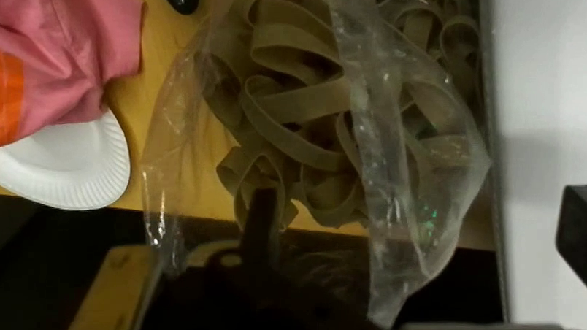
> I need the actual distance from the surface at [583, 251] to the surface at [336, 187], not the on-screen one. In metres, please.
0.105 metres
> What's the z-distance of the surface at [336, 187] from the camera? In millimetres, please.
225 millimetres
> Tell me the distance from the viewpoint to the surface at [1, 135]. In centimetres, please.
44.3 centimetres
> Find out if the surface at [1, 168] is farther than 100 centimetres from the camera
no
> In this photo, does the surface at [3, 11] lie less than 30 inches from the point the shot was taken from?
yes
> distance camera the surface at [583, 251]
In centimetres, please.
14.0 centimetres
